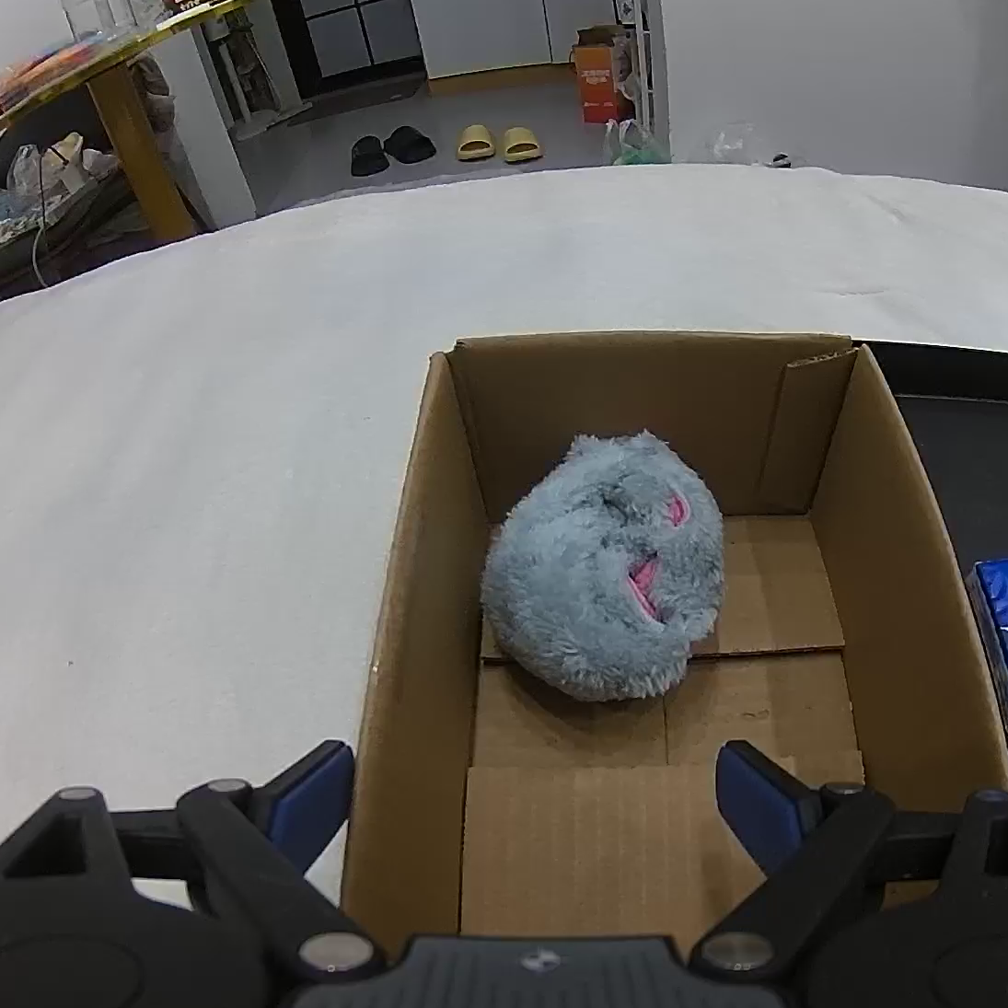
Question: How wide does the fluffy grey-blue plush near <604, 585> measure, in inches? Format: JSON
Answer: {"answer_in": 3.3}

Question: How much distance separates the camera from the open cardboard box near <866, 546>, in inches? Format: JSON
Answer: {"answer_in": 8.7}

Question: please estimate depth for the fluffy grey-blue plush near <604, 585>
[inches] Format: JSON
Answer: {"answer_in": 8.1}

